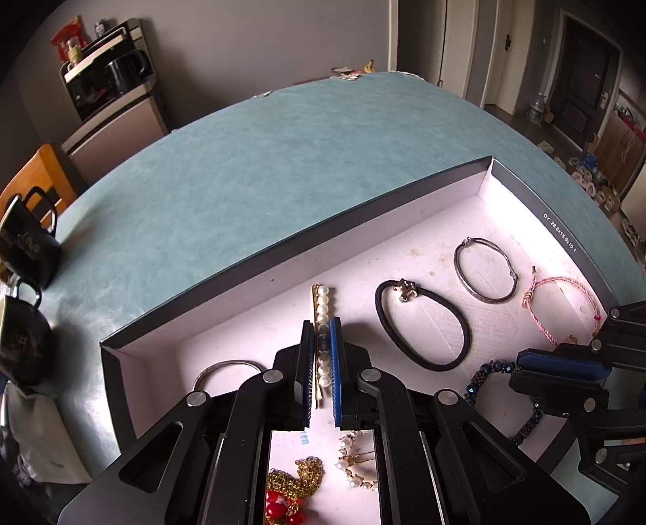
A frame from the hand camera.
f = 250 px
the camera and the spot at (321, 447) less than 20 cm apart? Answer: Yes
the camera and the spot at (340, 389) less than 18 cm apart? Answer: Yes
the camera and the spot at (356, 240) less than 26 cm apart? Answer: Yes
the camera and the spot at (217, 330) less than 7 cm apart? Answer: No
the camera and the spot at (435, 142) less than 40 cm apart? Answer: Yes
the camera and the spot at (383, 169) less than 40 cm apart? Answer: Yes
